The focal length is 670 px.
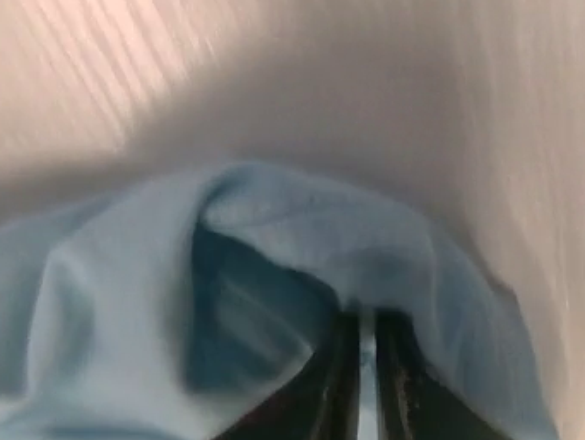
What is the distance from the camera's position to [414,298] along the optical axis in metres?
0.127

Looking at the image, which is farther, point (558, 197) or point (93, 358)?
point (93, 358)

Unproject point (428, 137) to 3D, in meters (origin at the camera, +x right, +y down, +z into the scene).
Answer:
(0.023, -0.014, 0.111)

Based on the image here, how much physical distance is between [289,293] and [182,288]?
0.81 inches

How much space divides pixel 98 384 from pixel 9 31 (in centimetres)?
7.3

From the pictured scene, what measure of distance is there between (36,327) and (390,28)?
95 mm

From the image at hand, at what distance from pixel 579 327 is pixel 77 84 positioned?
0.107 meters

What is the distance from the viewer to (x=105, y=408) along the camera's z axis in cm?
15.1

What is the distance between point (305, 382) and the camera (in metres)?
0.101

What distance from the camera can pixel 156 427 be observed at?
0.494 ft

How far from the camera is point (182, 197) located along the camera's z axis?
12.4cm

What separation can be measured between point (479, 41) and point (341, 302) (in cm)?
5.7

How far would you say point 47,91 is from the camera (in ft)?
0.394

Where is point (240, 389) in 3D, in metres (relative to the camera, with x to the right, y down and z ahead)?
(-0.011, 0.036, 0.143)

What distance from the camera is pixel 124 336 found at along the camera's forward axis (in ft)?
0.457

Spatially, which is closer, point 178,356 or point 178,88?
point 178,88

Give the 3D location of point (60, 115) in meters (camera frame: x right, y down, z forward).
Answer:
(-0.040, -0.018, 0.123)

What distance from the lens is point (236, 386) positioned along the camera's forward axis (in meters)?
0.143

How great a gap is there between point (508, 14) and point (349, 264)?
5.3cm

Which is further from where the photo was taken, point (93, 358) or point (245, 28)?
point (93, 358)

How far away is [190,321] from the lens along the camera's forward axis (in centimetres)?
13.7
